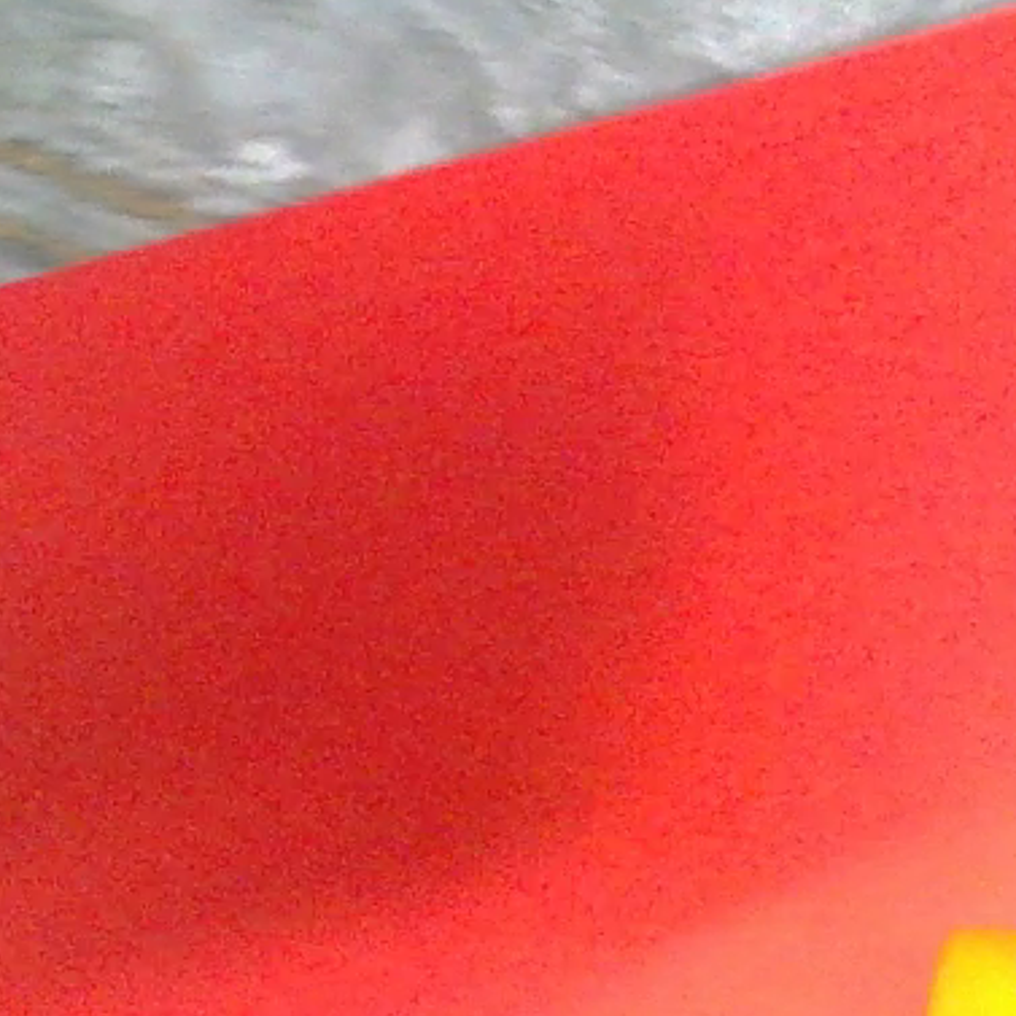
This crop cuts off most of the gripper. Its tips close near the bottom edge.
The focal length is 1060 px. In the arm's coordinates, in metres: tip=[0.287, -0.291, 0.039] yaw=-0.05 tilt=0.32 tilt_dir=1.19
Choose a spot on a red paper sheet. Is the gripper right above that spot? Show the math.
Red paper sheet: pixel (443, 661)
Spot straight below the gripper: (416, 891)
Offset right in the image ≈ 0.003 m
Offset up in the image ≈ 0.026 m
Image right, in the arm's axes = (cos(yaw), sin(yaw)) = (cos(-0.05), sin(-0.05)) = (0.999, -0.050)
Image up, in the arm's axes = (-sin(yaw), cos(yaw)) = (0.050, 0.999)
Move = offset right · image right + offset up · image up = 0.003 · (0.999, -0.050) + 0.026 · (0.050, 0.999) = (0.004, 0.026) m
Target = tip + move = (0.287, -0.291) + (0.004, 0.026) = (0.291, -0.265) m
Length of the move = √(0.004² + 0.026²) = 0.026 m
Lined up (within 0.02 m)? 0.026 ≥ 0.02, so no
